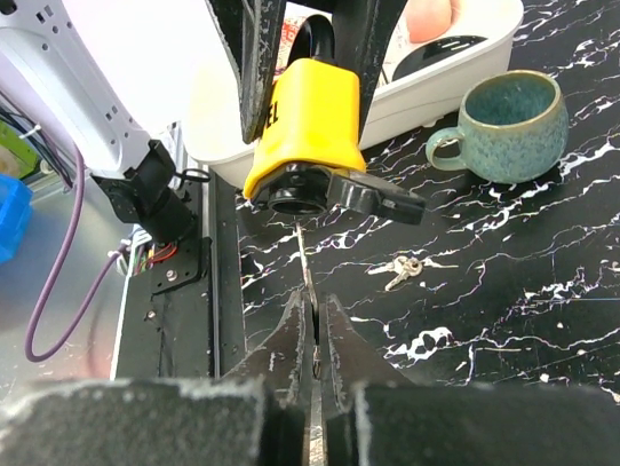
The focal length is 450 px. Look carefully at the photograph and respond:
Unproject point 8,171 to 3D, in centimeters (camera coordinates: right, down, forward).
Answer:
(-61.6, -12.6, 92.5)

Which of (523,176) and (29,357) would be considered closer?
(523,176)

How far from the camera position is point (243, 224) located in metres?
0.60

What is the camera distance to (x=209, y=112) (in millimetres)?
718

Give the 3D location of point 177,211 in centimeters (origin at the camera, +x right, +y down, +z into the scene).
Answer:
(-17.3, -2.8, 59.4)

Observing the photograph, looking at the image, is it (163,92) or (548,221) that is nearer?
(548,221)

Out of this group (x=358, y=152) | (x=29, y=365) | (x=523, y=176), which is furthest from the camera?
(x=29, y=365)

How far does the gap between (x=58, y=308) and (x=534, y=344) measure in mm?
602

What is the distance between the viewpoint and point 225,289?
546mm

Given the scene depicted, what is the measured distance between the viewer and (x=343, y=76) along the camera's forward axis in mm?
137

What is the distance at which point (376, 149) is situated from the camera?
59.5cm

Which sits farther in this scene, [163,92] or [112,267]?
[163,92]

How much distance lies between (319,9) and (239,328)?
37.8 cm

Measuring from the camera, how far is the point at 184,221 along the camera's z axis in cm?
60.6

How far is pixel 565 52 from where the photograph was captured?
0.58 metres

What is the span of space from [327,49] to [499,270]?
1.119 feet

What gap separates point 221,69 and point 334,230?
0.40 m

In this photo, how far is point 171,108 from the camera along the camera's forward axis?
2.777 ft

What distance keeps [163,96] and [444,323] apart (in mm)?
664

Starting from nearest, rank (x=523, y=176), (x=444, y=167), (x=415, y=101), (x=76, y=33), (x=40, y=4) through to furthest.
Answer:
(x=40, y=4), (x=76, y=33), (x=523, y=176), (x=444, y=167), (x=415, y=101)

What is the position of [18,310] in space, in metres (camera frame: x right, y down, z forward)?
(-0.429, 0.115, 0.666)

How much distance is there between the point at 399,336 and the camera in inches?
16.47

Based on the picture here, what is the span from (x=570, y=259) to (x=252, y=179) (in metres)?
0.37
